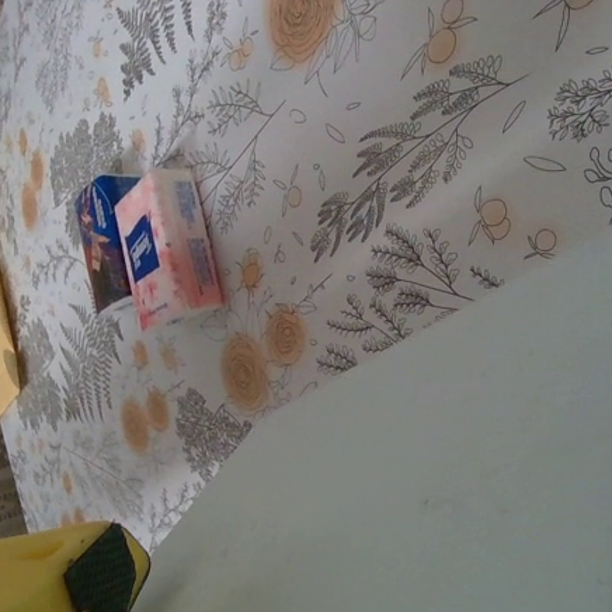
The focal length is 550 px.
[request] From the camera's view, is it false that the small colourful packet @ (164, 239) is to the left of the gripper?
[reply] no
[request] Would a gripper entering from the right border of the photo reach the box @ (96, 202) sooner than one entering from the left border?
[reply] no
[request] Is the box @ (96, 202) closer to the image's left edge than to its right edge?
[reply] yes
